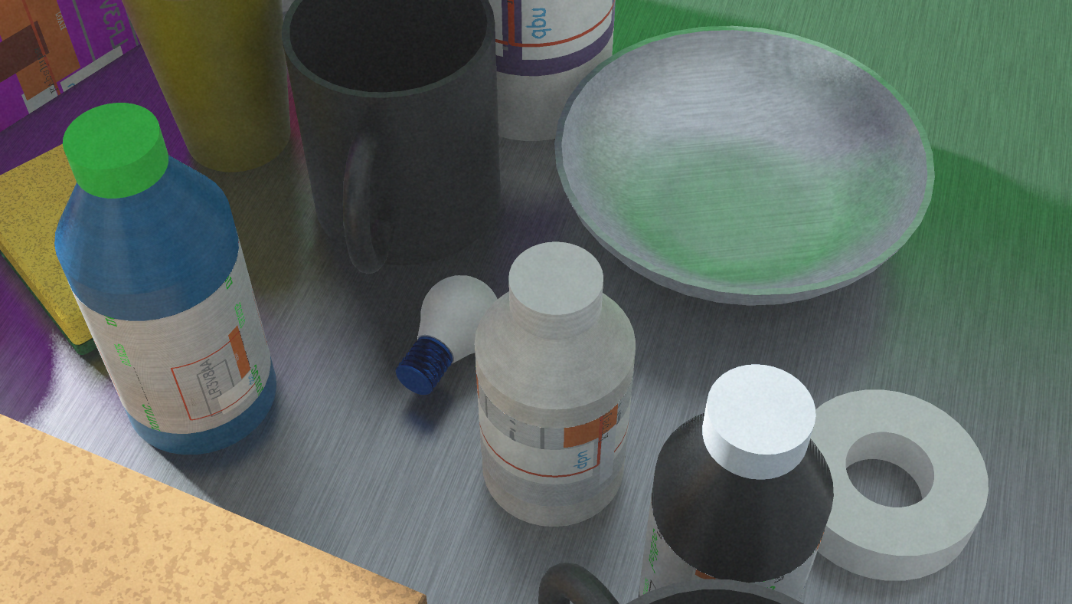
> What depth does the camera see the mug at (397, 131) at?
50.1 cm
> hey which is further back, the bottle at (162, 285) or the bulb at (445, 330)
the bulb
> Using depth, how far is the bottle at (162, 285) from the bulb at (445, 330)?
12.0 cm
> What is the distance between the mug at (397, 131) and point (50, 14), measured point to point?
20.8 cm
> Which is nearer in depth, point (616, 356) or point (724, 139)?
point (616, 356)
